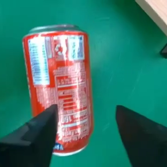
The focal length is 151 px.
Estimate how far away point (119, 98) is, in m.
0.201
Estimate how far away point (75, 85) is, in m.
0.121
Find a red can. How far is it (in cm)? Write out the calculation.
Pixel: (58, 88)
Edges: (29, 92), (91, 88)
Size in pixels = √((91 − 29)² + (92 − 88)²) = 62 px
True size ≈ 5.2 cm
Depth = focal length × true size / size in pixels = 151 × 5.2 / 62 = 12.7 cm
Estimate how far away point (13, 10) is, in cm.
16.4
